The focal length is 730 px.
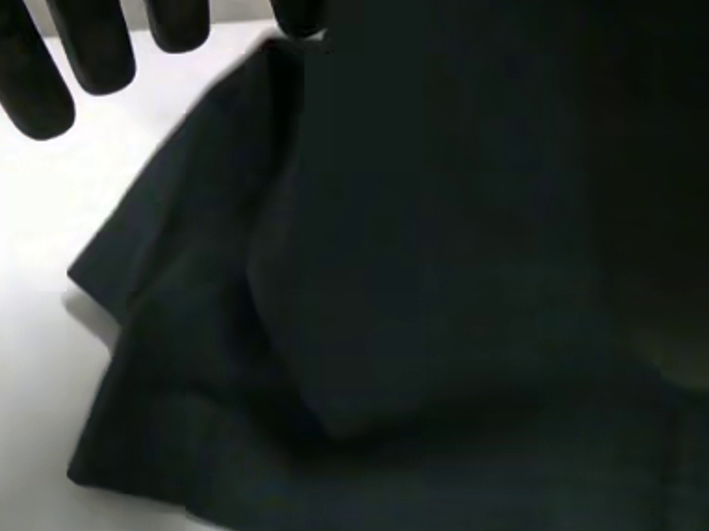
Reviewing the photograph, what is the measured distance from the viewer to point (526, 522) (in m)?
0.216

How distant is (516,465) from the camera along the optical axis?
0.726 ft

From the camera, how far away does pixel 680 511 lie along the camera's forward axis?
0.222m

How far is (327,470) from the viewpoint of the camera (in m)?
0.231

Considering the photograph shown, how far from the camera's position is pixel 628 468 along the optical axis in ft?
0.735

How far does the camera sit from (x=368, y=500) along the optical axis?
226 mm

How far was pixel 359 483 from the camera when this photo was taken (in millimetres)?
229

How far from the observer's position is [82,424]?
249 millimetres

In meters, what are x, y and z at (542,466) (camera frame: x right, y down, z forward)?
(0.056, 0.060, 0.222)

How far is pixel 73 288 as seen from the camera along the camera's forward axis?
12.35 inches
